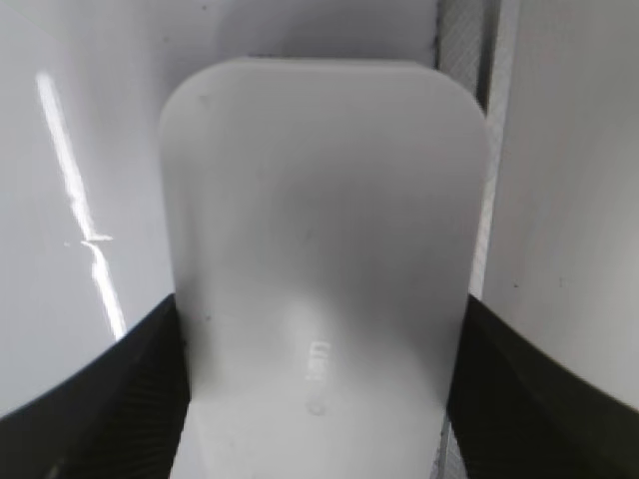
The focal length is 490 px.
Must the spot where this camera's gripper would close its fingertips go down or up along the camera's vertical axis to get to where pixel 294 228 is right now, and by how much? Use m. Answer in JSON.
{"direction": "up", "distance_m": 0.024}

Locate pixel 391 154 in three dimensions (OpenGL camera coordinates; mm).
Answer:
(13, 12, -90)

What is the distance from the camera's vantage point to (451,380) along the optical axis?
0.110 meters

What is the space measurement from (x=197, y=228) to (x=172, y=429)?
4.0cm

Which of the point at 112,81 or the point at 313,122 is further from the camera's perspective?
the point at 112,81

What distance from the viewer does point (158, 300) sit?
17.2cm

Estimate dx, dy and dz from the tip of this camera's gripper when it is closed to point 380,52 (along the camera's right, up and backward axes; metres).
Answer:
(0.017, 0.070, -0.007)

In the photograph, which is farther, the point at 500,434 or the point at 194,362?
the point at 194,362

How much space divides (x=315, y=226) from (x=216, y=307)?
0.028 m

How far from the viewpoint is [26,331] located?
7.29 inches

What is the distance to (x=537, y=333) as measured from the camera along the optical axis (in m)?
0.169

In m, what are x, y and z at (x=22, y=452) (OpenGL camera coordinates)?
(-0.037, -0.028, -0.060)

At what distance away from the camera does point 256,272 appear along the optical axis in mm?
99

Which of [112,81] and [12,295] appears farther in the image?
[12,295]

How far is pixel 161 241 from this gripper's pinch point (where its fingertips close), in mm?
69

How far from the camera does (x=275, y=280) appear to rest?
0.100 m

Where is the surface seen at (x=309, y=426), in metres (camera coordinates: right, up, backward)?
(-0.003, -0.048, -0.116)

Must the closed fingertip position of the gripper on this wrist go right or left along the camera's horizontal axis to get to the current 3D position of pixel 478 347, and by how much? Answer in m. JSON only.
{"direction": "right", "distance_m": 0.032}

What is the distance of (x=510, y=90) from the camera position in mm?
135

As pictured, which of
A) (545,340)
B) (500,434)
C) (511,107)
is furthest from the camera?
(545,340)

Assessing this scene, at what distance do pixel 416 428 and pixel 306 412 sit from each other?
2.7 centimetres

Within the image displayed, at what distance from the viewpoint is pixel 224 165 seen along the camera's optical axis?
91 millimetres

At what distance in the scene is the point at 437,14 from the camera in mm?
124

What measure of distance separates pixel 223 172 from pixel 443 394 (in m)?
0.070

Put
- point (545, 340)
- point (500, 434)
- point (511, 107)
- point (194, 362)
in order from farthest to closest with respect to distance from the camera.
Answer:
point (545, 340)
point (511, 107)
point (194, 362)
point (500, 434)

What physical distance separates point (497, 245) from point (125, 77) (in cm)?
12.3

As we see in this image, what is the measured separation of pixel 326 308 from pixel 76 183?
0.101 metres
